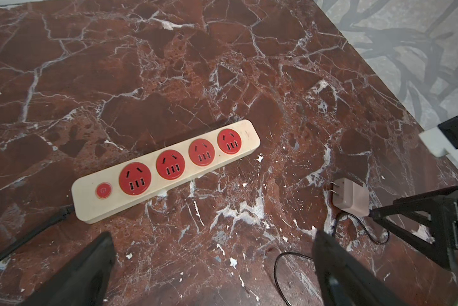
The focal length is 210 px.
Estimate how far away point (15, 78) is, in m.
0.301
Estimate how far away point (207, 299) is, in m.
0.248
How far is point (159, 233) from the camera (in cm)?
26.5
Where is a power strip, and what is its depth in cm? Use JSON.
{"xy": [165, 167], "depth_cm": 27.0}
